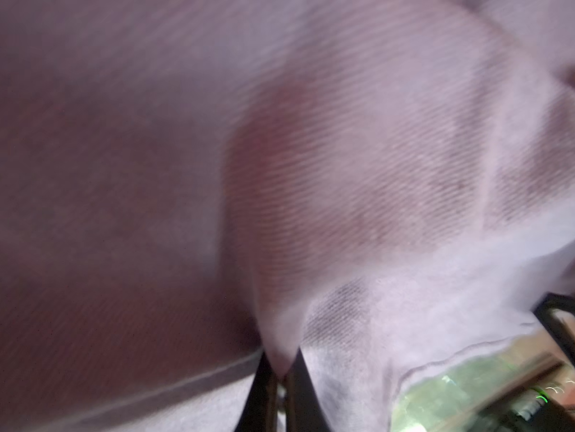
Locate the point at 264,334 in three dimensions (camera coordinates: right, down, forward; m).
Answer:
(-0.008, 0.040, 0.087)

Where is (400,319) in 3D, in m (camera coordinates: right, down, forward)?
(0.056, 0.048, 0.122)

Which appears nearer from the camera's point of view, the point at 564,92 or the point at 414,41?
the point at 414,41

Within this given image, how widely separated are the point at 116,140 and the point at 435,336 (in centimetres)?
17.9

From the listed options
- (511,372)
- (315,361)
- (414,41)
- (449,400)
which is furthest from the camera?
(511,372)

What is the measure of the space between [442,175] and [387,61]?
3.0 cm

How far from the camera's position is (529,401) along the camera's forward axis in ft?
0.986

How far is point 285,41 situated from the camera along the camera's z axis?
50mm

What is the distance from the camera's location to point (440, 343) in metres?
0.160

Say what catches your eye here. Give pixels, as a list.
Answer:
- trousers (386, 158)

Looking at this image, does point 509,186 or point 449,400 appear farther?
point 449,400

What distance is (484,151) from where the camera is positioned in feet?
0.208

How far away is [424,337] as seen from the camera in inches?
5.61

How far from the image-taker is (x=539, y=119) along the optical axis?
0.071 metres

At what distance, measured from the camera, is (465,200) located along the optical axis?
0.214 ft

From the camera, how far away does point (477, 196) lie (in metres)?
0.066

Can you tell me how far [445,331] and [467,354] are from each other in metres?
0.079

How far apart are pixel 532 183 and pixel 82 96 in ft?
0.384
